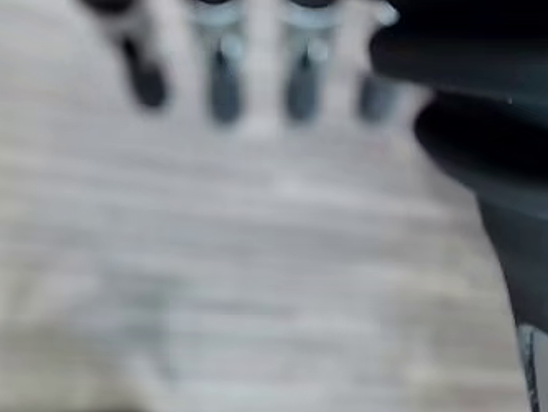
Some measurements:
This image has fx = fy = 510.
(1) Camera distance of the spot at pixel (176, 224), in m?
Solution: around 0.559 meters
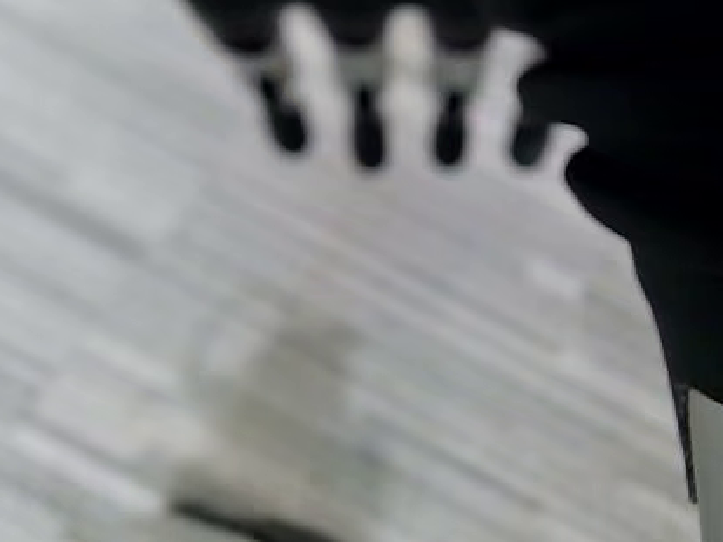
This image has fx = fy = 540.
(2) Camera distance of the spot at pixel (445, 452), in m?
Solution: around 0.517 meters
